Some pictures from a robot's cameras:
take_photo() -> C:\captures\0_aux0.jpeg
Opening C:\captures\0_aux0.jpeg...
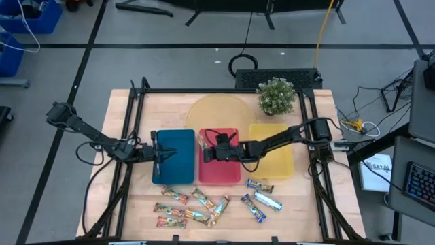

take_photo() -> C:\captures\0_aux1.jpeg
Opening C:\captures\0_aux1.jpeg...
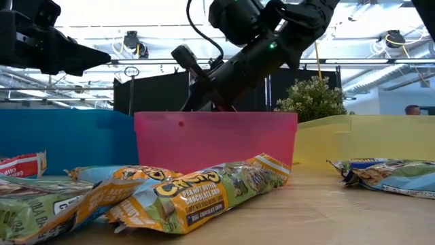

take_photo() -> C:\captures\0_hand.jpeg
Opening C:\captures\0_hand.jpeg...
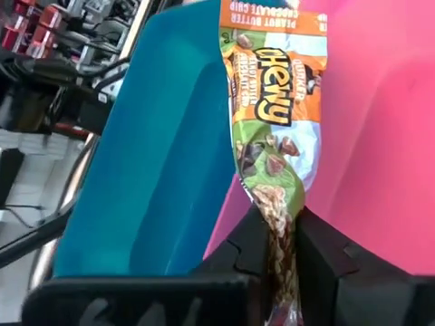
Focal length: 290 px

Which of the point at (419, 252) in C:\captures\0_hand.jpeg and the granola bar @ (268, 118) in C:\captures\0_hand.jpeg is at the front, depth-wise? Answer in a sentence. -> The closer one is the granola bar @ (268, 118) in C:\captures\0_hand.jpeg.
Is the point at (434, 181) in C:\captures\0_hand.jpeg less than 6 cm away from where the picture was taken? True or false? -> false
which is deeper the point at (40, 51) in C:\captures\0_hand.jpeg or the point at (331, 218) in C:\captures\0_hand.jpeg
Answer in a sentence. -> That's the point at (40, 51) in C:\captures\0_hand.jpeg.
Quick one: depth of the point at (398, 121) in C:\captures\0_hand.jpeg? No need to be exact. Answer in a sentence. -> It's about 14 cm away.
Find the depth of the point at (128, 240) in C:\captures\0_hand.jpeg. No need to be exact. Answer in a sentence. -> That's 32 cm.
